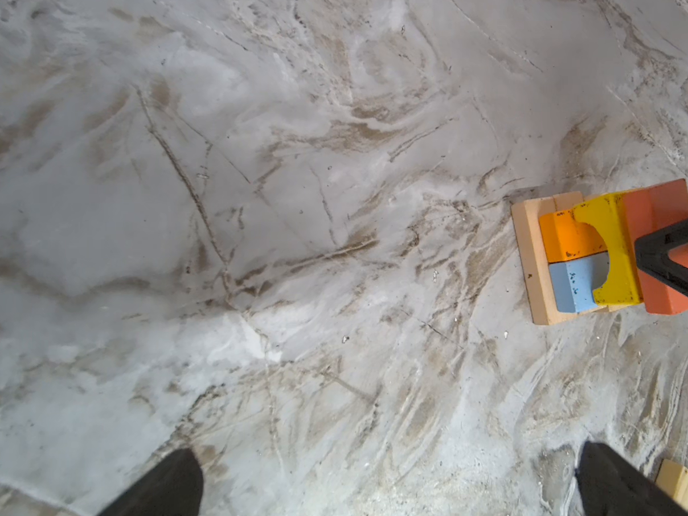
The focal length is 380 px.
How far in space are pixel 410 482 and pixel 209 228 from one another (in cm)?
16.5

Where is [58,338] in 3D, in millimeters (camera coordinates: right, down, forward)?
(-122, 32, 187)

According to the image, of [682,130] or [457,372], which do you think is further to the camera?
[682,130]

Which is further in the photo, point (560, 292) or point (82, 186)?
point (560, 292)

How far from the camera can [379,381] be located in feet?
0.701

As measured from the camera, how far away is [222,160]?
20.9 centimetres

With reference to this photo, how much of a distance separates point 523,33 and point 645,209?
15.8 centimetres

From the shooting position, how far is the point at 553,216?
0.719 ft

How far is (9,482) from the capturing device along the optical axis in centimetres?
17.8

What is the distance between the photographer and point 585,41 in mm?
277

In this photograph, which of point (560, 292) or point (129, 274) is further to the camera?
point (560, 292)

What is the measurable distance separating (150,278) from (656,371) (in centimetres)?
33.3

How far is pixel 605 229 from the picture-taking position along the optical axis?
0.646ft

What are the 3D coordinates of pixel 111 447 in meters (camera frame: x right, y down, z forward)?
(-0.100, 0.078, 0.186)

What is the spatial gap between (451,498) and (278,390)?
115 mm

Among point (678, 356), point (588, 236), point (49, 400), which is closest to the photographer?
point (49, 400)

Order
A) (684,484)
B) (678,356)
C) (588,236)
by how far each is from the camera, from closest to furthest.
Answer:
(588,236) → (684,484) → (678,356)

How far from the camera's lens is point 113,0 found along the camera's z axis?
20.7 centimetres

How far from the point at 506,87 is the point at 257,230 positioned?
0.190 meters

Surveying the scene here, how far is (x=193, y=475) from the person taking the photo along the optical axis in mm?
98

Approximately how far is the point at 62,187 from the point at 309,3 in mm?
157

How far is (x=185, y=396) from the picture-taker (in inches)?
7.64

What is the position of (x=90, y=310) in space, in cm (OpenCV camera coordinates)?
(-11.1, 2.2, 19.0)
